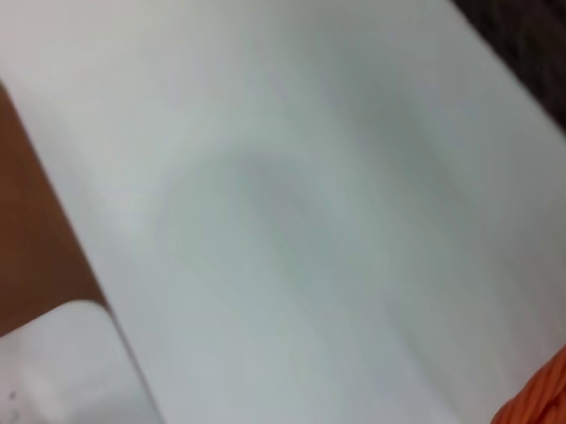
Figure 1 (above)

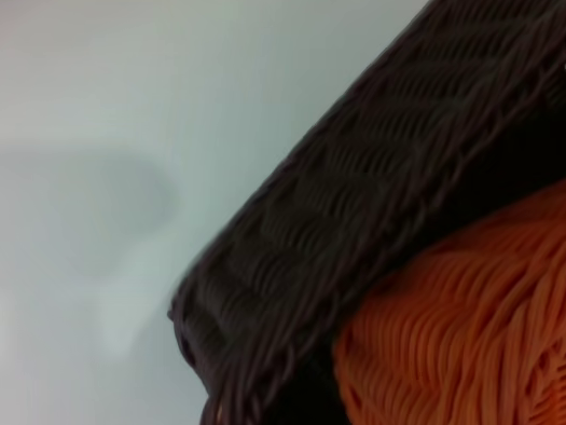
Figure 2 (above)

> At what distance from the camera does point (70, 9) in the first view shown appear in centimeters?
approx. 38.4 cm
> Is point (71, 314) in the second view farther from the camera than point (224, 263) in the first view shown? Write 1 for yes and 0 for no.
0
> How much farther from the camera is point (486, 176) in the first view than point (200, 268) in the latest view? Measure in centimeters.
6.7 cm
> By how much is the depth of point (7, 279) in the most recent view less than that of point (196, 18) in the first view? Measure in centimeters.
13.6 cm
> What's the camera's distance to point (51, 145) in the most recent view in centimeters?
approx. 23.4 cm
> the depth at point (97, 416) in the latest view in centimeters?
approx. 27.7 cm
